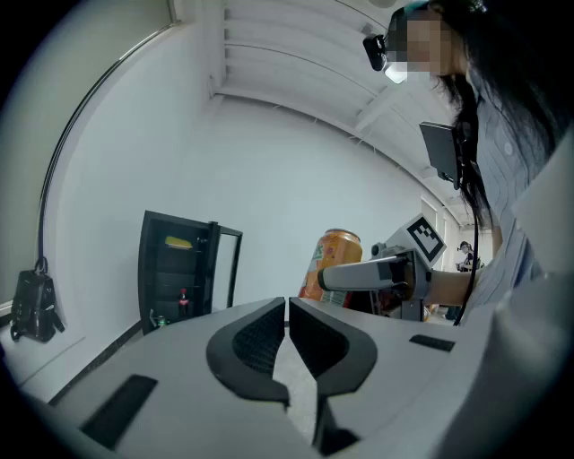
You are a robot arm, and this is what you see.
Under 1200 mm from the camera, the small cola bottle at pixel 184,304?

Yes.

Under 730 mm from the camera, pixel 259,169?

No.

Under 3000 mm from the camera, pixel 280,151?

Yes.

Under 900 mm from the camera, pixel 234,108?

No.

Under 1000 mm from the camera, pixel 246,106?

No.

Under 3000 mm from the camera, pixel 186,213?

Yes.

